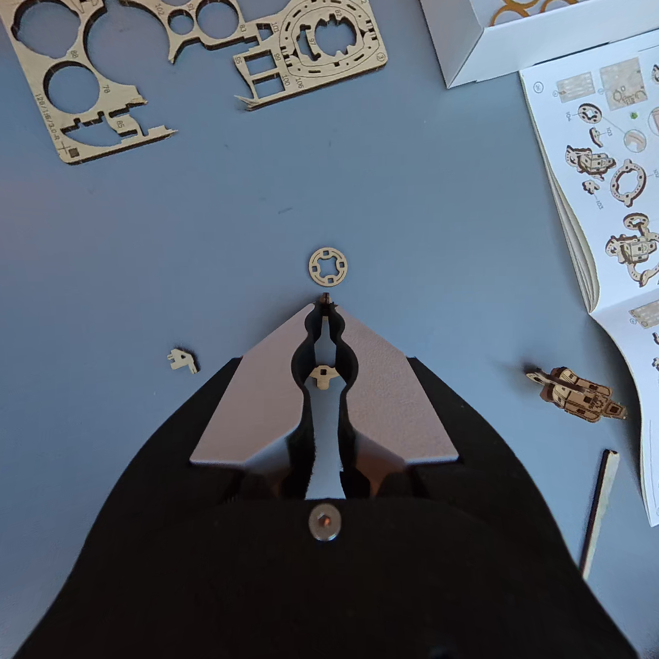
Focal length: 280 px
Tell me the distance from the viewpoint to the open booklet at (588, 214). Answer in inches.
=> 6.5 in
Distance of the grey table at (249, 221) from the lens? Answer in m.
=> 0.153 m
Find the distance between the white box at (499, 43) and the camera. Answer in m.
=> 0.139 m
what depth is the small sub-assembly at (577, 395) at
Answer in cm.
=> 15.6 cm
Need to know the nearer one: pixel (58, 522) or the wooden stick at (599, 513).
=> pixel (58, 522)
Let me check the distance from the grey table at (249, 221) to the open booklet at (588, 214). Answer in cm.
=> 19.8 cm
